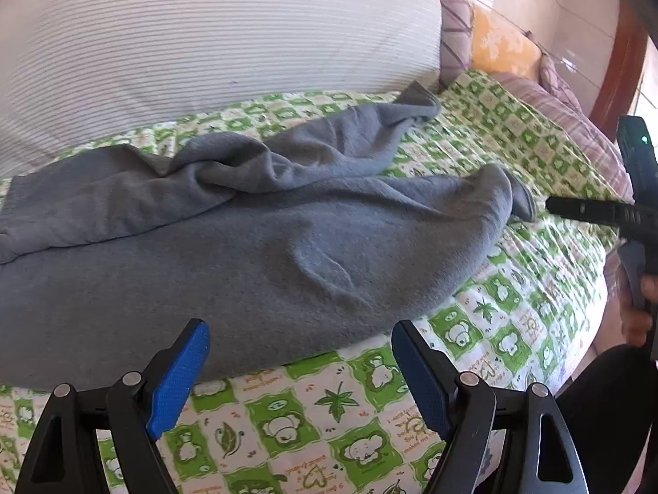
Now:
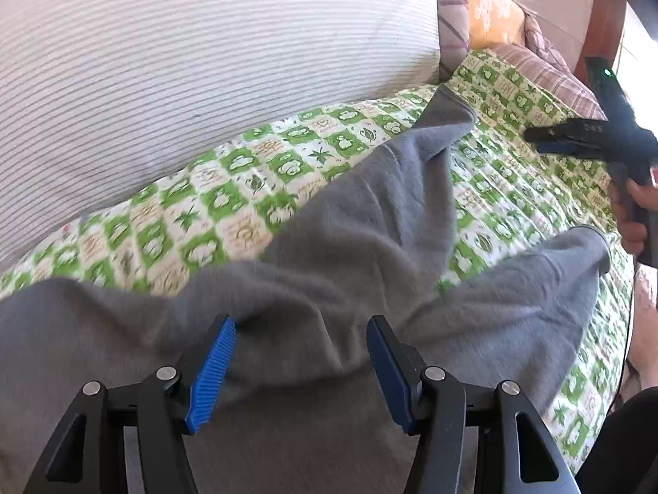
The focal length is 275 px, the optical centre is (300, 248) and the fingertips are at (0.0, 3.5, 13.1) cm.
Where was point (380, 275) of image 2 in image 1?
[319, 158]
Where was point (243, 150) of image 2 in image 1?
[260, 105]
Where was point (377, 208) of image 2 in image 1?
[333, 135]
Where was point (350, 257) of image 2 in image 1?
[304, 152]
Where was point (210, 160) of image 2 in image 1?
[236, 107]
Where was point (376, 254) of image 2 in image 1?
[321, 151]
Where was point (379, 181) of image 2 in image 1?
[339, 121]
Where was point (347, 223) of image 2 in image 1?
[310, 138]
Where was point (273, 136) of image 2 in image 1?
[282, 100]
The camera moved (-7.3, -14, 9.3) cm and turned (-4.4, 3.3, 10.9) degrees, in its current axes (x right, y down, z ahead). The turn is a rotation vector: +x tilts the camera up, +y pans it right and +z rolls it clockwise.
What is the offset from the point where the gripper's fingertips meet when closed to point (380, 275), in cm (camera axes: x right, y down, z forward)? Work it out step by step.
Same point in image 1: (319, 158)
Lens distortion: small
Without the rotation = (319, 158) rotated by (4.4, -3.3, -10.9) degrees = (284, 134)
Shift in y = 134 - 275 = -141 px
Pixels from centre = 134 - 248 = -114 px
Depth = (focal length × move down - pixels from centre × move ahead) / shift = (275 × (-14) - (-114) × 9.3) / (-141) = (-3850 - (-1060.2)) / (-141) = -2789.8 / (-141) = 19.8 cm
Right of the camera ≈ 5.9 cm
Down from the camera ≈ 2.0 cm
From the fingertips = (right, down, depth) - fingertips = (5.9, 2.0, 19.8) - (0.0, 3.5, 13.1) = (5.9, -1.5, 6.7) cm
Between the fingers? no
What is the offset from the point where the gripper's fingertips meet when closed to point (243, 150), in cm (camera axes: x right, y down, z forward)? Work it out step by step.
Same point in image 1: (260, 105)
Lens distortion: too large to triangulate
Estimated depth ≈ 29.2 cm
Right of the camera ≈ -6.5 cm
Down from the camera ≈ -11.1 cm
From the fingertips = (right, down, depth) - fingertips = (-6.5, -11.1, 29.2) - (0.0, 3.5, 13.1) = (-6.5, -14.6, 16.1) cm
Between the fingers? no
